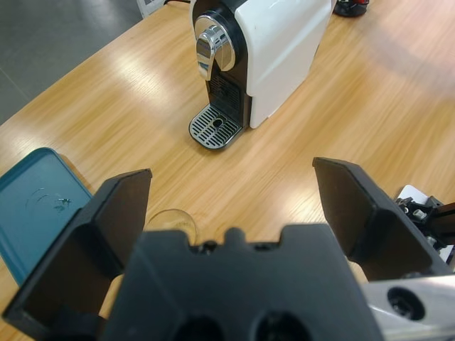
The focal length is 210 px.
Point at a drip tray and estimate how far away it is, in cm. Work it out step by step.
Position in the image: (212, 128)
Edges: (196, 116), (230, 141)
Span in the image = √((230 - 196)² + (141 - 116)²) = 42 px
True span ≈ 8.1 cm
Depth = focal length × true span / span in the image = 210 × 8.1 / 42 = 40.5 cm
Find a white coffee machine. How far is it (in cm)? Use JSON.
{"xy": [257, 45], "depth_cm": 24.2}
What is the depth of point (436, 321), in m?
0.04
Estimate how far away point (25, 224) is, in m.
0.36
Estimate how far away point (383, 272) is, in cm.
7.5
